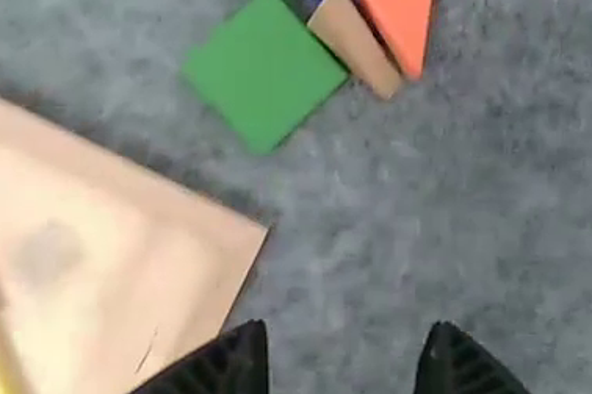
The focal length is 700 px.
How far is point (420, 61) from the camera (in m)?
0.208
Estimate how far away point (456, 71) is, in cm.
22.8
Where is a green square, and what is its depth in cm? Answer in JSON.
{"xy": [263, 71], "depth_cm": 20.8}
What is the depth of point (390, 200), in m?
0.228
